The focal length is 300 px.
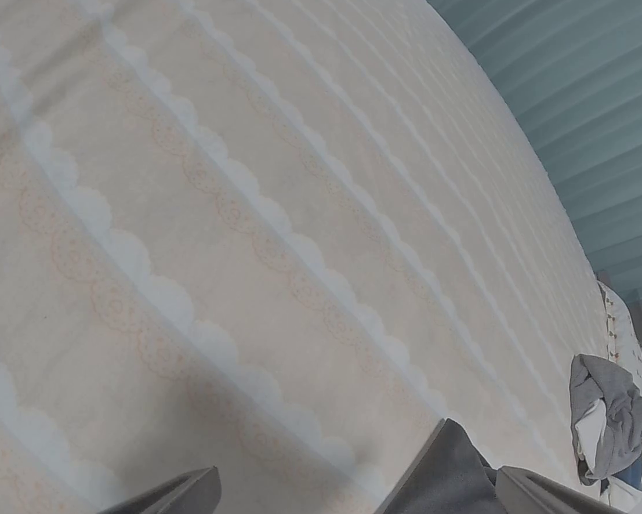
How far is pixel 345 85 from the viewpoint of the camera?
0.937 feet

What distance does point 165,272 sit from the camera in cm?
13.3

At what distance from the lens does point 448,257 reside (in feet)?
0.880

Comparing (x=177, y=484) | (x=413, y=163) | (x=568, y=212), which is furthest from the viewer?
(x=568, y=212)

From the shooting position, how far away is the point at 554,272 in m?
0.520

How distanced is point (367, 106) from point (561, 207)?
42.42 inches

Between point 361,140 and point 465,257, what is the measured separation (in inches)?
6.05

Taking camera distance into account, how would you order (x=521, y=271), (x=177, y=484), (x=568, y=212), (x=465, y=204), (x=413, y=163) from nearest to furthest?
(x=177, y=484) → (x=413, y=163) → (x=465, y=204) → (x=521, y=271) → (x=568, y=212)

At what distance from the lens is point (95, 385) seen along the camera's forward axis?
9.7cm

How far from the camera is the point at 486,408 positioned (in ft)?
0.728

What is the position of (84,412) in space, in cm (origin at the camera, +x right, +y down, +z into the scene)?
(-9.4, 5.3, 9.0)

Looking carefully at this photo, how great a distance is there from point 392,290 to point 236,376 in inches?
4.88

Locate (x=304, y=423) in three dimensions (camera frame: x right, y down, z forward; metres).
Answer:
(-0.010, 0.082, 0.136)

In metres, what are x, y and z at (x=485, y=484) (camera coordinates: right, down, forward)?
(0.124, 0.168, 0.164)

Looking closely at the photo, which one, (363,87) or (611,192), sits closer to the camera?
(363,87)

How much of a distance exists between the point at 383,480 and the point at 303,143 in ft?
0.752

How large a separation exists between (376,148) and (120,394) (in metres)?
0.260

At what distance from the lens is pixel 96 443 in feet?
0.286

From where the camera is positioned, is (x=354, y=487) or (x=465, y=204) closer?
(x=354, y=487)

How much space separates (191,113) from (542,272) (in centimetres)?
55.9

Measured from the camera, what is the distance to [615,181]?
1011mm

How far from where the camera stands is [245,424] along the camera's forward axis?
121 millimetres

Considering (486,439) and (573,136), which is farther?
(573,136)
